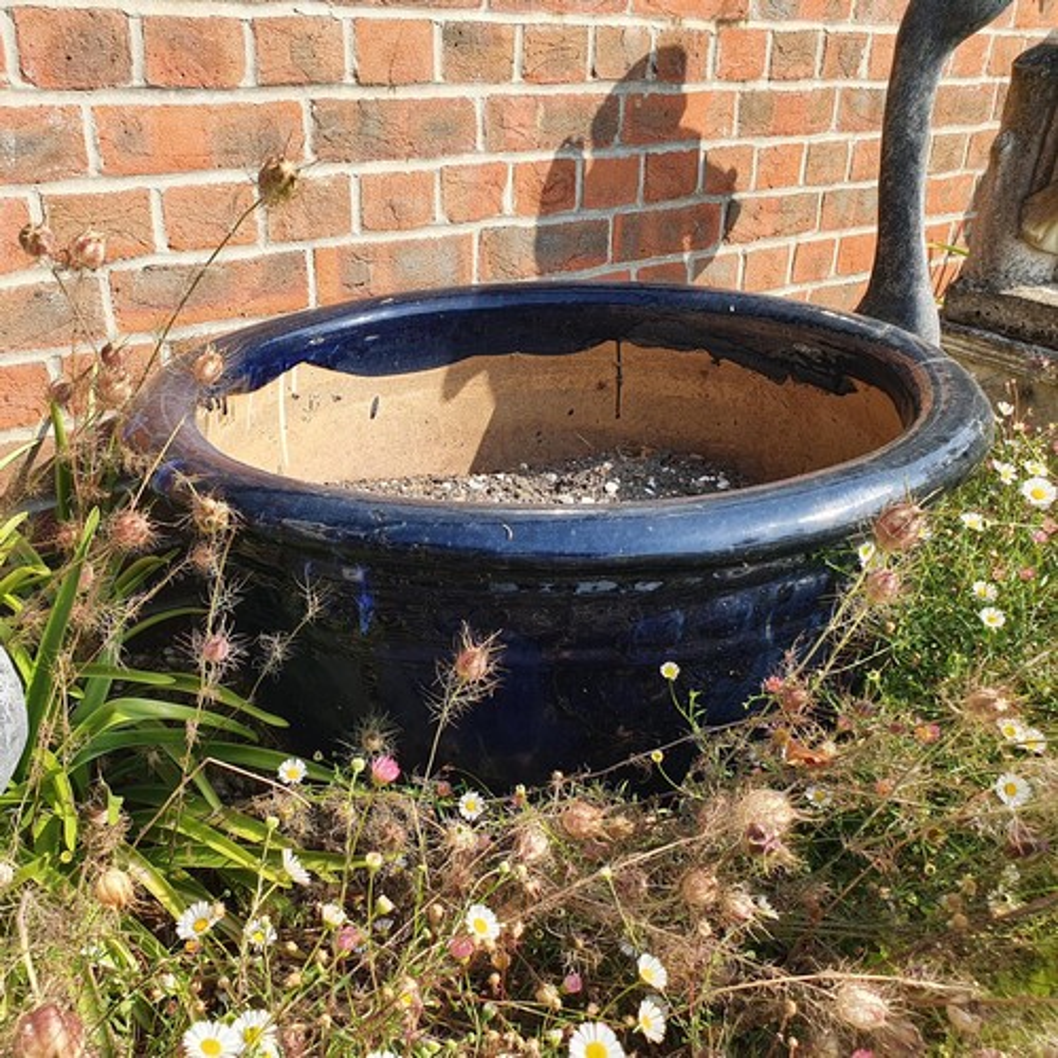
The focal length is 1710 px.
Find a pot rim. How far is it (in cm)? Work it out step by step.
Pixel: (582, 530)
Edge pixels: (125, 434), (989, 434)
Span in pixels = 989 - 125 = 864 px
Physical span ≈ 72.0 cm
Depth = focal length * physical span / span in pixels = 1710 * 72.0 / 864 = 142.5 cm
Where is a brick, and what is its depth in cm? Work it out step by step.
Pixel: (195, 136)
Edge pixels: (100, 142), (301, 130)
Span in pixels = sqrt((301 - 100)^2 + (142 - 130)^2) = 201 px
Physical span ≈ 20.8 cm
Depth = focal length * physical span / span in pixels = 1710 * 20.8 / 201 = 177.0 cm
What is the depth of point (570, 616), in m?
1.406
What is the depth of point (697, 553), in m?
1.366
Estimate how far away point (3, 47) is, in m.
1.615
